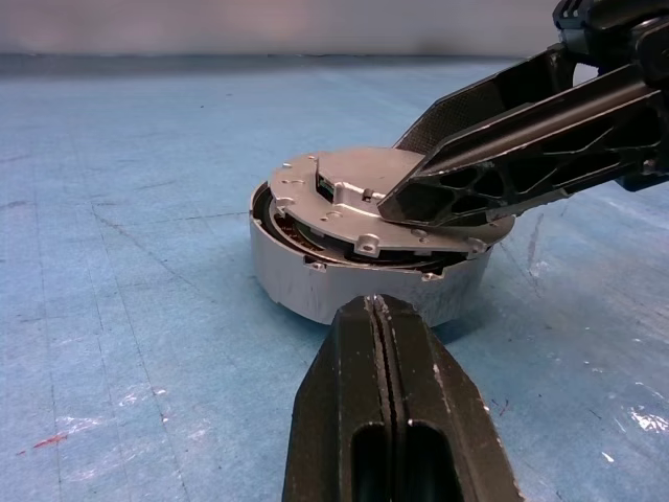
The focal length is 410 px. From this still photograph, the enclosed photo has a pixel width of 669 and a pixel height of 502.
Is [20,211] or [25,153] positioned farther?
[25,153]

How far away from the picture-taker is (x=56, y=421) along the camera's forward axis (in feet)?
0.37

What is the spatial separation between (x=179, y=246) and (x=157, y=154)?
10.5cm

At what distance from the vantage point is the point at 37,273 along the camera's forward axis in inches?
6.35

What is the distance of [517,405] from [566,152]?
80mm

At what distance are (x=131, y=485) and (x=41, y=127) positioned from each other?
0.27m

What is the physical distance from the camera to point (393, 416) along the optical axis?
0.204ft

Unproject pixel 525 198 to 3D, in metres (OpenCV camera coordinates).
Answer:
(0.049, -0.014, 0.106)

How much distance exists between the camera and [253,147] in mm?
280

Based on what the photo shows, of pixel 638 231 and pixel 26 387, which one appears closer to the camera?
pixel 26 387

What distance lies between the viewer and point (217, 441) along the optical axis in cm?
11.2

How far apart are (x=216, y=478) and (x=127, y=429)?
0.03m

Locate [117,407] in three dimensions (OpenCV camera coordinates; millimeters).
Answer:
(-62, 44, 118)

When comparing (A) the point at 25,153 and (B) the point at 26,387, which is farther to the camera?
(A) the point at 25,153

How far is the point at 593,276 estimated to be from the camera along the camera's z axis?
19.2 cm

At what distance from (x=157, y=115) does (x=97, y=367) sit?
243mm

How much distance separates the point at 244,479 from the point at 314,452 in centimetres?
6.0

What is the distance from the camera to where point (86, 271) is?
165 mm

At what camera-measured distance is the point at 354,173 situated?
0.469 ft

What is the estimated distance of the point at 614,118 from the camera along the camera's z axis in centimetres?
9.4

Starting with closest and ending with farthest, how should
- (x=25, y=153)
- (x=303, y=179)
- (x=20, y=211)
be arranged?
(x=303, y=179)
(x=20, y=211)
(x=25, y=153)

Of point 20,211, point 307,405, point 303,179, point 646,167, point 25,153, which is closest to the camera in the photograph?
point 307,405

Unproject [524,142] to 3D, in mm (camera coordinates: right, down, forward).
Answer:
(46, -27, 99)
